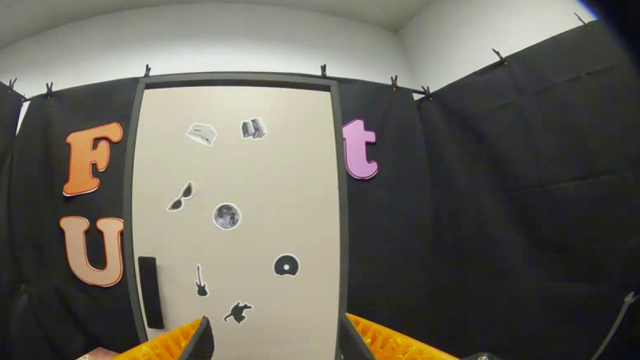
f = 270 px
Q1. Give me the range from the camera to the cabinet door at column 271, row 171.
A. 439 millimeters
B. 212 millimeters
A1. A. 439 millimeters

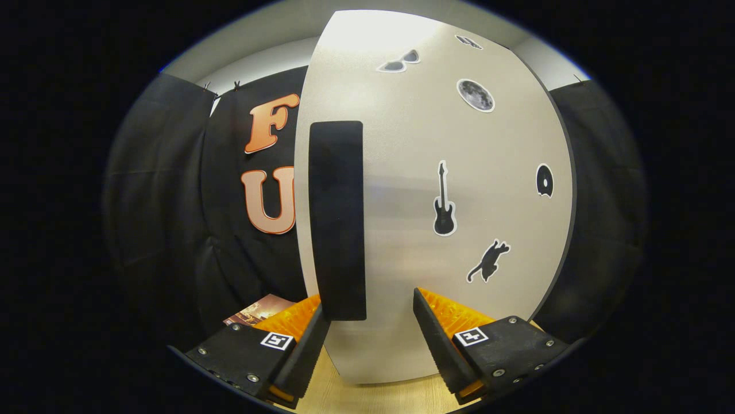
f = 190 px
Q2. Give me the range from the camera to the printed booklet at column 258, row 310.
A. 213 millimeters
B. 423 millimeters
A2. B. 423 millimeters

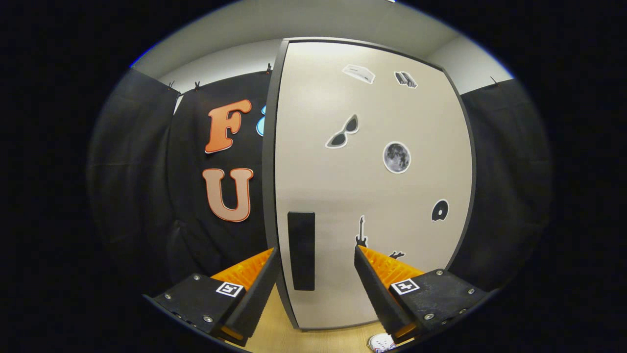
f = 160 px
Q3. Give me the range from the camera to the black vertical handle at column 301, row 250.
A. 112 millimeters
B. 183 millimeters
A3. B. 183 millimeters

